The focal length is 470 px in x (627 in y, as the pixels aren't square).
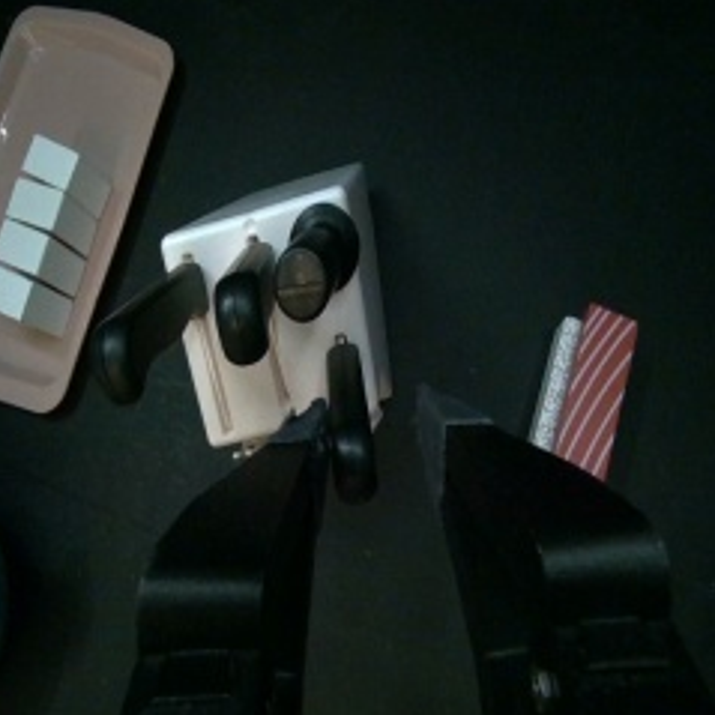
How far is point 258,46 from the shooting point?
1.181ft

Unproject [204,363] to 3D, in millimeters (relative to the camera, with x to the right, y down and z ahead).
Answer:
(-60, 2, 183)

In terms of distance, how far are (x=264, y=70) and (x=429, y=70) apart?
0.12m

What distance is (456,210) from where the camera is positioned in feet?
1.01

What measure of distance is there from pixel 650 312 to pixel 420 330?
135mm

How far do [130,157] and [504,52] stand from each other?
0.28 meters

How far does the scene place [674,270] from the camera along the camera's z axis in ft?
0.92

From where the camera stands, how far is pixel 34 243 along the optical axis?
302mm

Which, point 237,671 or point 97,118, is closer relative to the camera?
point 237,671

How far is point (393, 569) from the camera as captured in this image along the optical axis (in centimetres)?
27.6

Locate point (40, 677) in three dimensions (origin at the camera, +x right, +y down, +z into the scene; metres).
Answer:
(-0.206, 0.156, 0.300)

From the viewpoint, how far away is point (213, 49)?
367 mm

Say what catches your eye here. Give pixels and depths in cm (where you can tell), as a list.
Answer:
- knife block (312,357): 18.1 cm
- pairing knife (345,423)

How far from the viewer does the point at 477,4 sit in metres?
0.34

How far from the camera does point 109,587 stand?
30.3 centimetres

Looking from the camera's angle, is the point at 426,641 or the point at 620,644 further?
the point at 426,641

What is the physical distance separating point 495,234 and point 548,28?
0.395ft
